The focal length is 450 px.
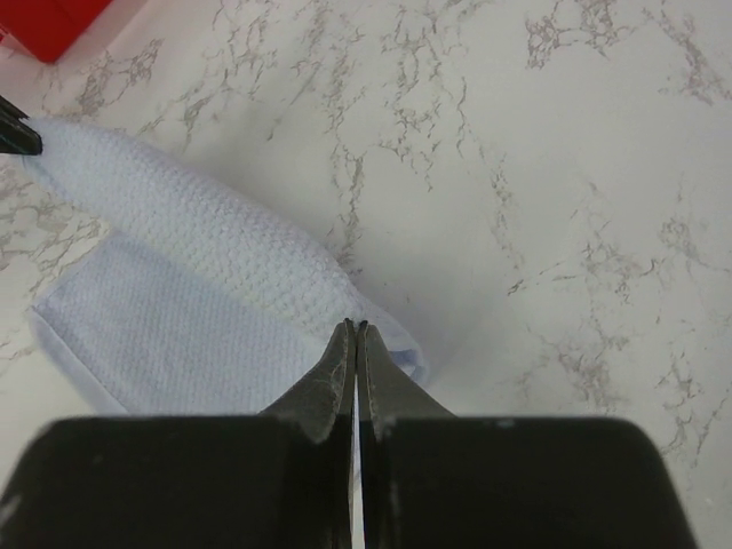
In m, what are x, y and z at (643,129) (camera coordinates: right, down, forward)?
(0.183, -0.095, 0.290)

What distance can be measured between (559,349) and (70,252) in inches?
13.20

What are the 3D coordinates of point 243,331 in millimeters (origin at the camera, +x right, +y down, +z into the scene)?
(-76, 35, 280)

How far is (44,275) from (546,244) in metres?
0.344

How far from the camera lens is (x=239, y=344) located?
27.7cm

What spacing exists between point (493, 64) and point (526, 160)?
8.6cm

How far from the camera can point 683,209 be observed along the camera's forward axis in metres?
0.267

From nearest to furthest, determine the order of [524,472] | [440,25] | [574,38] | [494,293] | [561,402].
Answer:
[524,472]
[561,402]
[494,293]
[574,38]
[440,25]

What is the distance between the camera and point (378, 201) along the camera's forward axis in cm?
29.9

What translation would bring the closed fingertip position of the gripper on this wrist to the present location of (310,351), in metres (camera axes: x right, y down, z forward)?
(-0.030, 0.025, 0.119)

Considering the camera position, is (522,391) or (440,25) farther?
(440,25)

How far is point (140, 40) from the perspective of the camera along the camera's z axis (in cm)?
39.0

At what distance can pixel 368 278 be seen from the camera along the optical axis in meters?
0.280

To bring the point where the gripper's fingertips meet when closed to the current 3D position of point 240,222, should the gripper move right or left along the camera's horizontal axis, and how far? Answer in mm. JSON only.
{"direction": "left", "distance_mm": 52}

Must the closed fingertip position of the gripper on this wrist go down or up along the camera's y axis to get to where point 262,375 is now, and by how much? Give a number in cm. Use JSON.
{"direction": "down", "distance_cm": 3.9}

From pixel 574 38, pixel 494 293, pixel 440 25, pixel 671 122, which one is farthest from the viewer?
pixel 440 25

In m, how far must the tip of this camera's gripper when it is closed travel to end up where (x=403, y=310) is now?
0.123

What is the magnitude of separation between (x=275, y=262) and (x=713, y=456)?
23.4 cm

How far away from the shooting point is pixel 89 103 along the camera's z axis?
0.372 meters

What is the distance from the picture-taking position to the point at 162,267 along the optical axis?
0.305 metres

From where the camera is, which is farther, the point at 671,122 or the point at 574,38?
the point at 574,38

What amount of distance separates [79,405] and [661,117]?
419 mm

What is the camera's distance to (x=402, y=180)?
30.2 centimetres

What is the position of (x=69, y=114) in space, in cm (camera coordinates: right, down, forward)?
(-24.7, -13.5, 37.1)

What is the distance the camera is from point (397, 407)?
8.3cm

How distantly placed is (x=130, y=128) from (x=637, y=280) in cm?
37.8

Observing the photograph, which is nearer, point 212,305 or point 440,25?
point 212,305
